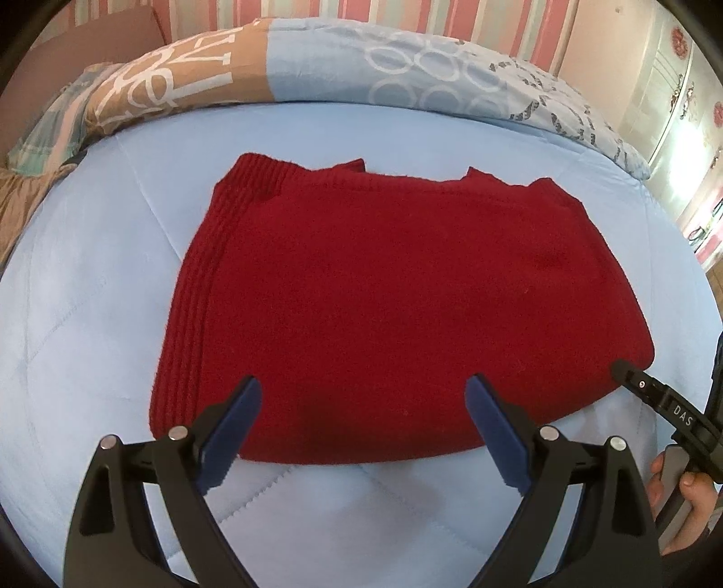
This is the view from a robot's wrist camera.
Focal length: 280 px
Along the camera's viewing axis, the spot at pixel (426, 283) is 18.2 centimeters out.
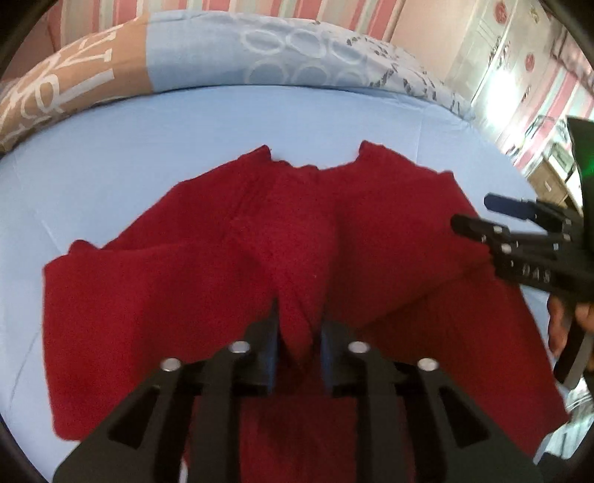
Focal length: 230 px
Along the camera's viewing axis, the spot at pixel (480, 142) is 59.4 centimeters out.
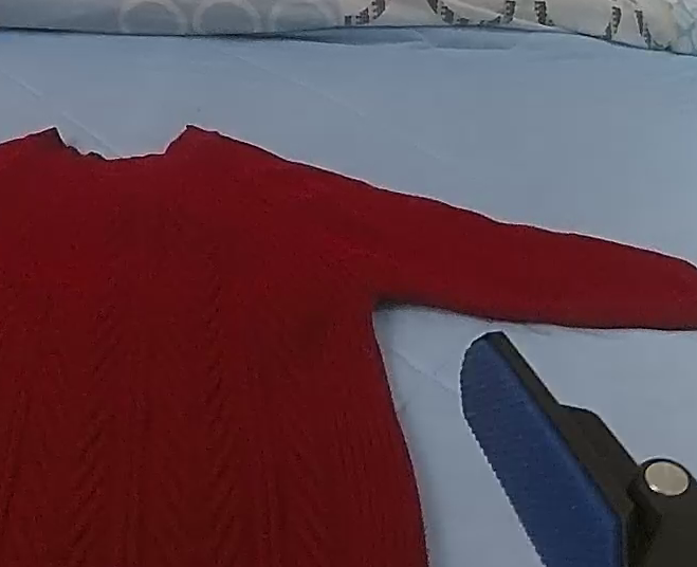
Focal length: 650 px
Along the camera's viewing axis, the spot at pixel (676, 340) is 53.3 centimeters out.
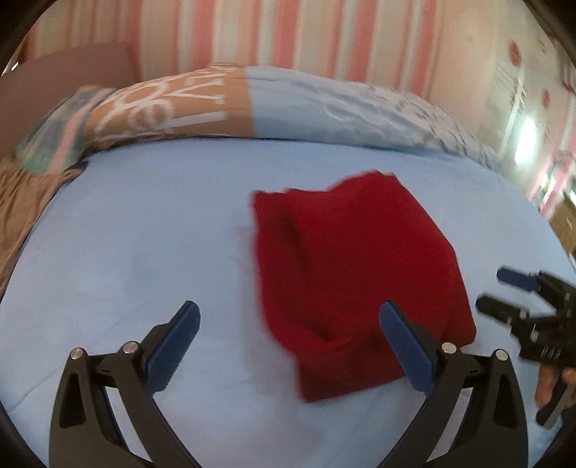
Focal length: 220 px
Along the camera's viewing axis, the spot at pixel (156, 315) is 19.8 centimeters out.
